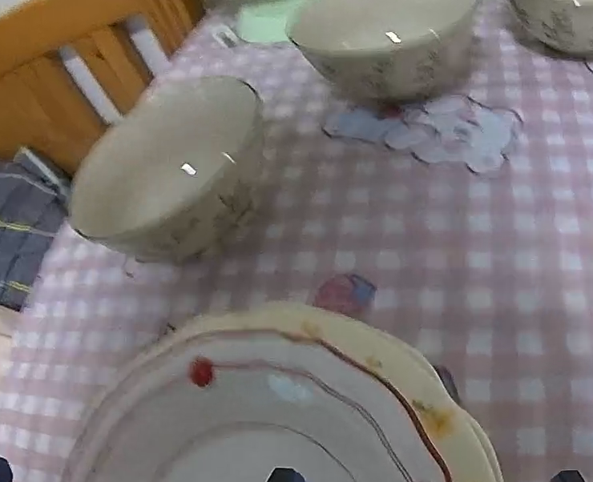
the point at (219, 137) range from camera ... 31.4 centimetres
Euclidean distance the point at (494, 471) to the point at (94, 385) ... 24.4 centimetres
d(the point at (284, 179), the point at (203, 194)) ... 10.2 centimetres
the point at (219, 137)–the point at (154, 187) distance ... 5.6 centimetres
